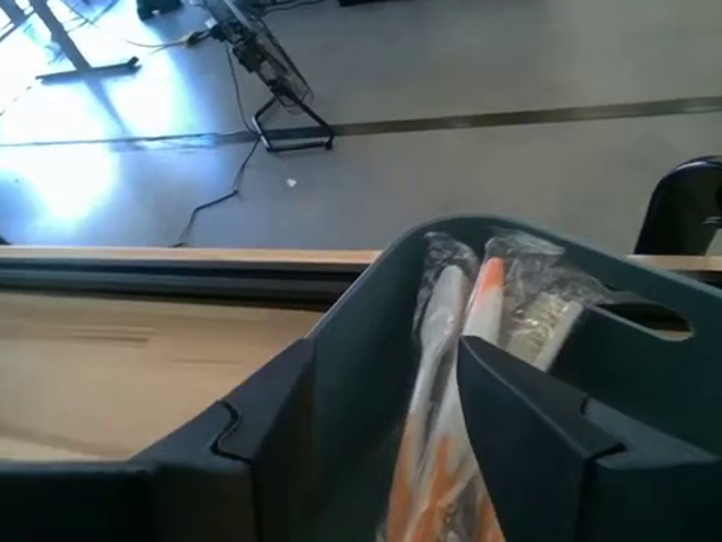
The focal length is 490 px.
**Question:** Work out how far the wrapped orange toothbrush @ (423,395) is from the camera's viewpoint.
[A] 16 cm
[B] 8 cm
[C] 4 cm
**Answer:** A

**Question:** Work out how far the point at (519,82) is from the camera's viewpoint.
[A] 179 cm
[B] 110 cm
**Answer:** A

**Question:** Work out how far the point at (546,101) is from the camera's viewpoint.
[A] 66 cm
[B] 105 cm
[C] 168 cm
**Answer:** C

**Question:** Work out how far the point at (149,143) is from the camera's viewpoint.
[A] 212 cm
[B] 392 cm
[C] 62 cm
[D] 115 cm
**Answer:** A

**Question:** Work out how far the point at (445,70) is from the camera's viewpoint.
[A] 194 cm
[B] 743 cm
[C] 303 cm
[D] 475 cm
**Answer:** A

